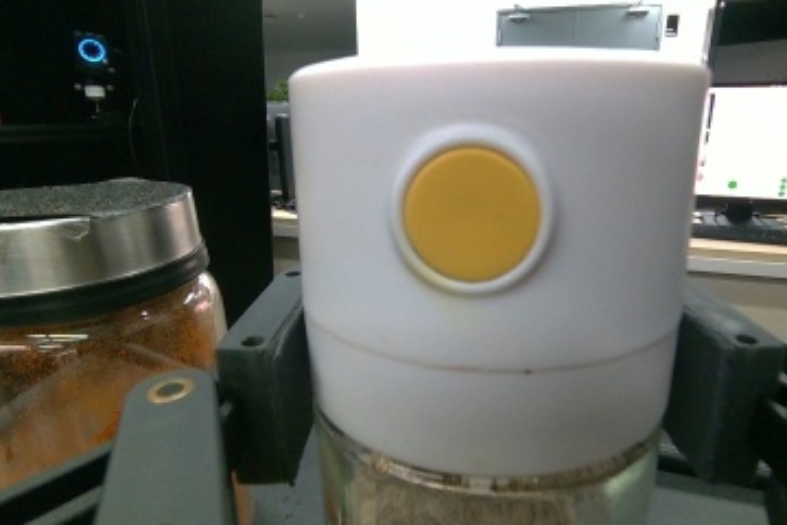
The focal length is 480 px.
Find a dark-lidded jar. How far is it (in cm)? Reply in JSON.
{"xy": [99, 316], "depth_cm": 11.0}
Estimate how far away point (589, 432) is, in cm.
6.1
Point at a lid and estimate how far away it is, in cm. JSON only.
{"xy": [62, 237], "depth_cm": 10.4}
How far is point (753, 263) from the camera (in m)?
1.256
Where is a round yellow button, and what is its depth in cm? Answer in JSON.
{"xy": [471, 202], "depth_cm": 5.1}
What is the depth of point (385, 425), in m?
0.063
